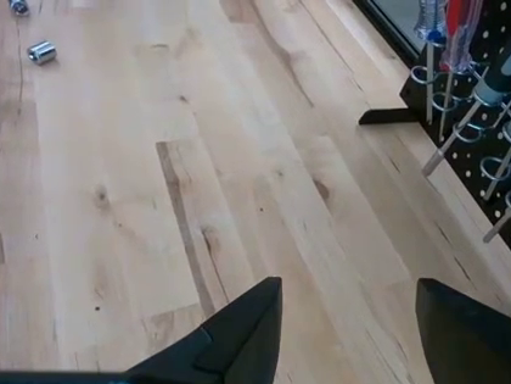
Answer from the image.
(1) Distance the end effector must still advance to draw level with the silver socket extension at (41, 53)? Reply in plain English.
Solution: 314 millimeters or so.
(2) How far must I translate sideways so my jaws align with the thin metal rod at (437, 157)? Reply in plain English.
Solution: Roughly 109 millimeters right.
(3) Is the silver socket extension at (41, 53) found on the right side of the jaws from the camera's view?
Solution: no
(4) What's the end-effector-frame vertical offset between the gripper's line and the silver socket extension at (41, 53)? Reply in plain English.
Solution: Go 76 millimeters up.
